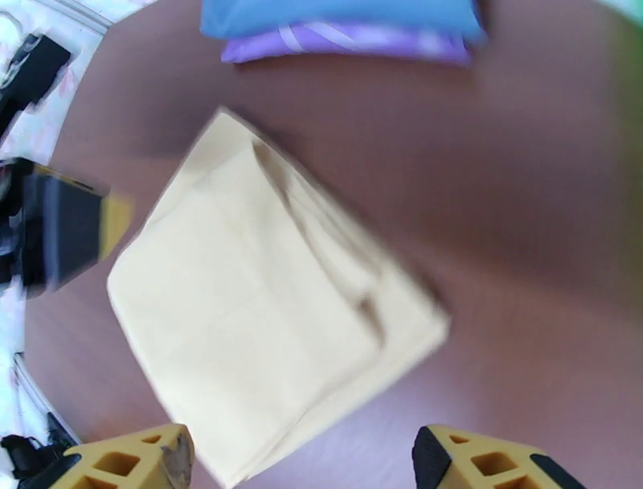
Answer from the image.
distance from the purple garment at 346,42 to the tan garment at 257,322 is roughly 226 mm
The estimated distance from pixel 313,408 to the blue garment at 337,12 is 295 mm.
As the crow flies, the desk at 522,241 to pixel 587,206 is 61 mm.
